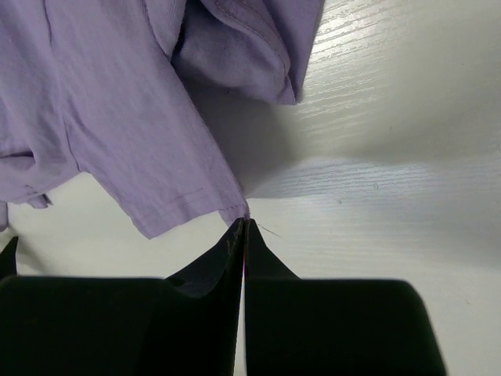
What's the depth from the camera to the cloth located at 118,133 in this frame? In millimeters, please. 230 millimeters
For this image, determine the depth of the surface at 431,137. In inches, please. 5.0 inches
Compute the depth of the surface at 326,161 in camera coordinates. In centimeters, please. 15.9 centimeters
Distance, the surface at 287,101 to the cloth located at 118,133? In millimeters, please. 145 millimeters
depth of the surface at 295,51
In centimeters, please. 13.6 centimeters
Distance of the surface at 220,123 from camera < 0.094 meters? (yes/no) No
